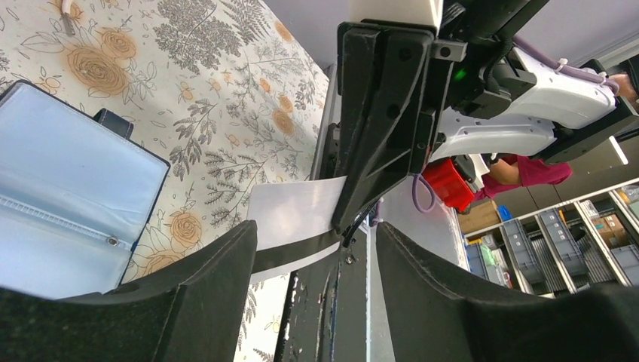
Q: Distance of the card holder at (68, 204) from the gripper fingertips?
A: 15.1 cm
